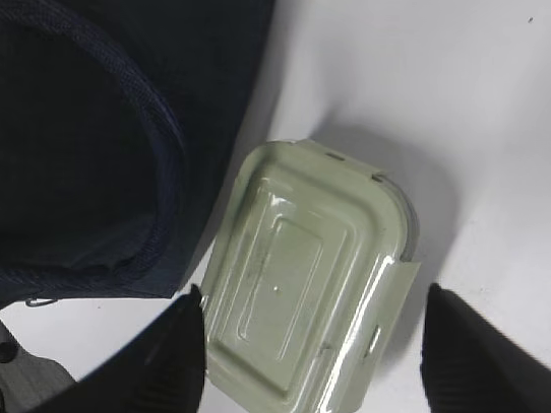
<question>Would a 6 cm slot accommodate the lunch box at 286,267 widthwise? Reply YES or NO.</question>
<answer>NO</answer>
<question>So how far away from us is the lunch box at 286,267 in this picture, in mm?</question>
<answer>about 254 mm</answer>
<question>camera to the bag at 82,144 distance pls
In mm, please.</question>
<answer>about 224 mm</answer>
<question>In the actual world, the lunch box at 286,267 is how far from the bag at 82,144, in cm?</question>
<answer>about 11.0 cm</answer>
